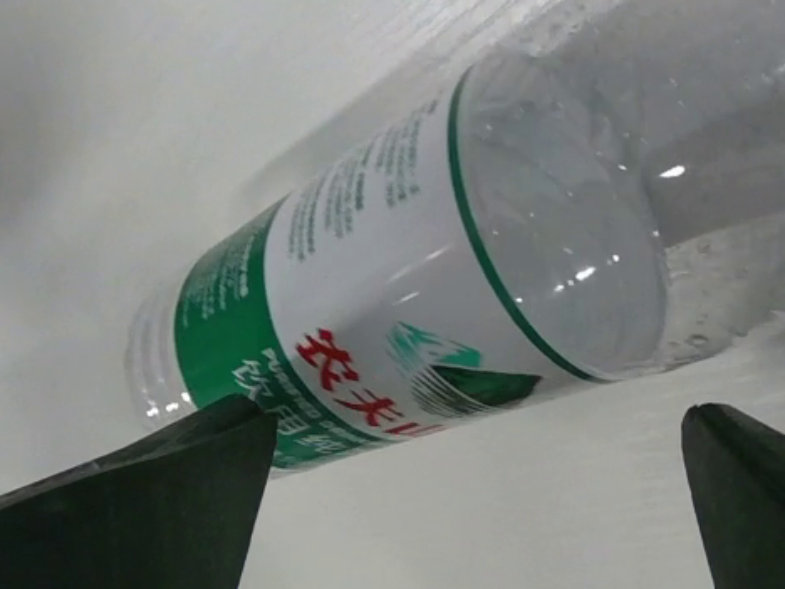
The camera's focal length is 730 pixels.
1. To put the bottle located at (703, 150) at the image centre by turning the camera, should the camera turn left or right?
Right.
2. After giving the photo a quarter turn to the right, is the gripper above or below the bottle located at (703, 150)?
Above.
